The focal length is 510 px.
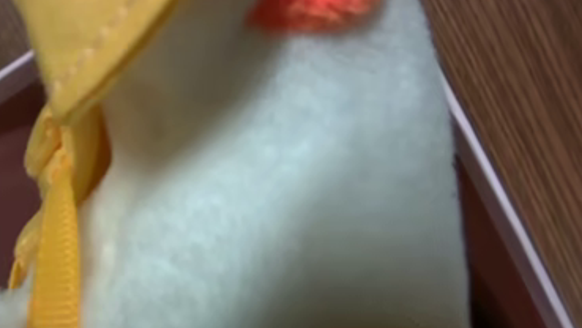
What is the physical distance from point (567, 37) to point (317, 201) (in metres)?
0.158

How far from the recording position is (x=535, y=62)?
0.616 ft

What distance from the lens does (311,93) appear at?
0.218 feet

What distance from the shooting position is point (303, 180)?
6.5cm

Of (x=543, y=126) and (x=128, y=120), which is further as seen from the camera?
(x=543, y=126)

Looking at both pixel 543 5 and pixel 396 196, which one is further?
pixel 543 5

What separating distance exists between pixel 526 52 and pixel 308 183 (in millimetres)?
150

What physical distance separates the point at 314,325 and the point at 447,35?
147 mm

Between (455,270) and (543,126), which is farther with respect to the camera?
(543,126)

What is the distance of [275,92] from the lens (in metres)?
0.066

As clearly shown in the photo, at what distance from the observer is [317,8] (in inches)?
2.59

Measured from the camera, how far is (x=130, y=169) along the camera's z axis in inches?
2.67

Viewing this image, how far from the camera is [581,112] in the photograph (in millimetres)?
190

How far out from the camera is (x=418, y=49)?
2.86 inches

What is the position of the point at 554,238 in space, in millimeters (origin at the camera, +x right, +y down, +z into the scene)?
(93, 27, 195)

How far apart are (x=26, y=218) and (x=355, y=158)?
0.169 m

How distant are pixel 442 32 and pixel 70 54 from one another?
15.1cm

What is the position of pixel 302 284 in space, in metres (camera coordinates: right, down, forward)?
(0.001, 0.015, 0.065)

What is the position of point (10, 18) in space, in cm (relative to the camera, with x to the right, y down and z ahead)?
(-10.7, -5.6, 18.5)

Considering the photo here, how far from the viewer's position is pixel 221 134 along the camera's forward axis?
2.60 inches
